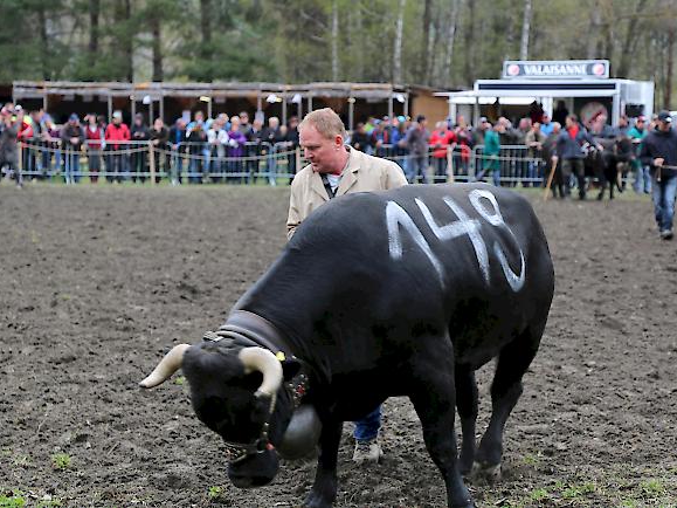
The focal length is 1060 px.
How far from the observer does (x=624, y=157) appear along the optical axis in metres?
23.7

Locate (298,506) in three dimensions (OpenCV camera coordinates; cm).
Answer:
(-20, 126, 532)

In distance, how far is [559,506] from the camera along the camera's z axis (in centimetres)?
523

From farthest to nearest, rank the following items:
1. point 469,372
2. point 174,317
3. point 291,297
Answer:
point 174,317
point 469,372
point 291,297

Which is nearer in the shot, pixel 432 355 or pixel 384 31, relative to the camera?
pixel 432 355

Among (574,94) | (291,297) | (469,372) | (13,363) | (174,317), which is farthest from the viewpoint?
(574,94)

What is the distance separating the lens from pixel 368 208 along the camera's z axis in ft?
16.4

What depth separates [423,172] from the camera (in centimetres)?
2606

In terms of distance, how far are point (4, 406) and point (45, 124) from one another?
2219 cm

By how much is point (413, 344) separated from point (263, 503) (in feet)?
4.12

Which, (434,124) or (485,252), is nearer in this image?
(485,252)

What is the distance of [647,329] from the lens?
30.9 feet

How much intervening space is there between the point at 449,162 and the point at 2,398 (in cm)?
1973

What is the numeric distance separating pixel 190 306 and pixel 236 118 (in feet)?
57.2

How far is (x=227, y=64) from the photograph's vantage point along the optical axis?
4344cm

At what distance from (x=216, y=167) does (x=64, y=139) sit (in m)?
3.81

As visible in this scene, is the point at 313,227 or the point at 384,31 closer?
the point at 313,227

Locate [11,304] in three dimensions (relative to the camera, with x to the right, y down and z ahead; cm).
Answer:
(-309, 48, 1002)

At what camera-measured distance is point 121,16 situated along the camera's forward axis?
45932 millimetres

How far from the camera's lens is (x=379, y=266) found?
15.7 ft

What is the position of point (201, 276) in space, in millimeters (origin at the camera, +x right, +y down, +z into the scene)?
(-1518, 253, 11796)

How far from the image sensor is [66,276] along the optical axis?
11.6 m

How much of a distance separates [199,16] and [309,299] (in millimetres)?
42297
